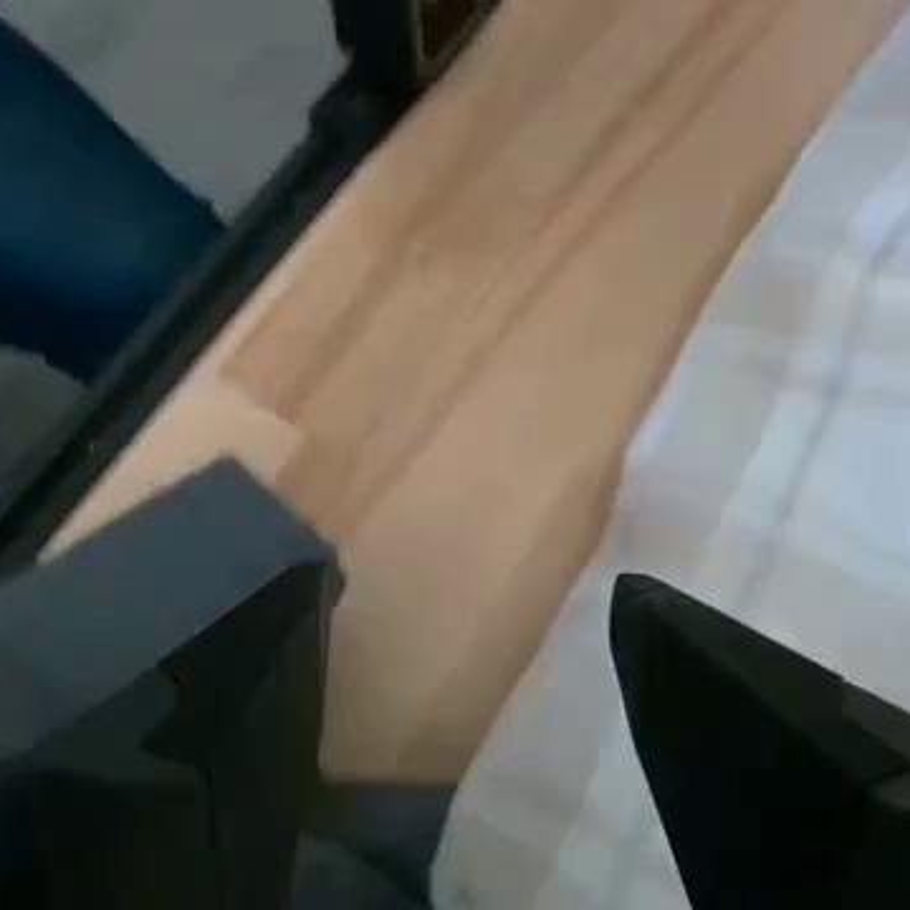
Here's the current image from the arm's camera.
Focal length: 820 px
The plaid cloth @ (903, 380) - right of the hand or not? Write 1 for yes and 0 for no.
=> 1
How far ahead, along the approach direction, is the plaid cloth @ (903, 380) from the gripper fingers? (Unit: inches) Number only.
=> 3.5
